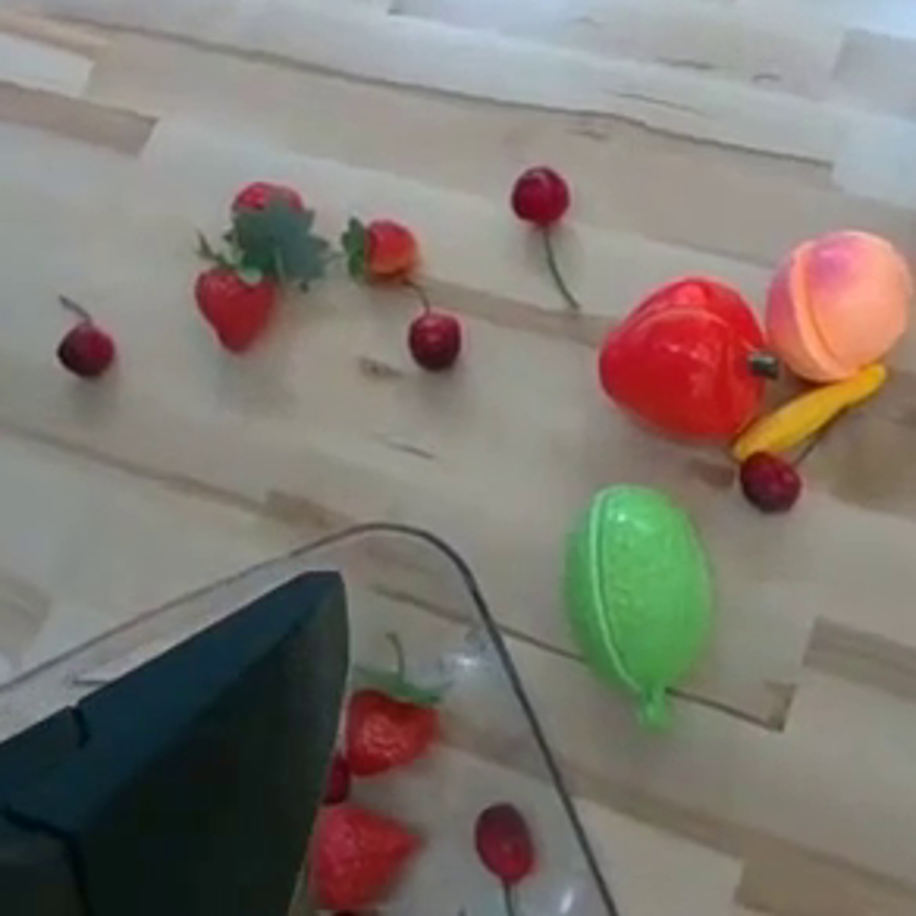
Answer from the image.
**Sorting the round green pebbled plastic fruit at (635,566) and the red fruit at (362,842) by pixel row counted from the top, smallest first, which ends up first in the list: the red fruit at (362,842) or the round green pebbled plastic fruit at (635,566)?**
The round green pebbled plastic fruit.

**If the camera image were flipped horizontally, on which side of the round green pebbled plastic fruit at (635,566) would the peach appear, right or left?**
Left.

**After a 180-degree roll of the camera about its lens axis, is the red fruit at (362,842) pictured to the left or right of the peach?**
Right.

**After rotating the image 360 degrees, does the red fruit at (362,842) appear to the left of the round green pebbled plastic fruit at (635,566)?**
Yes.

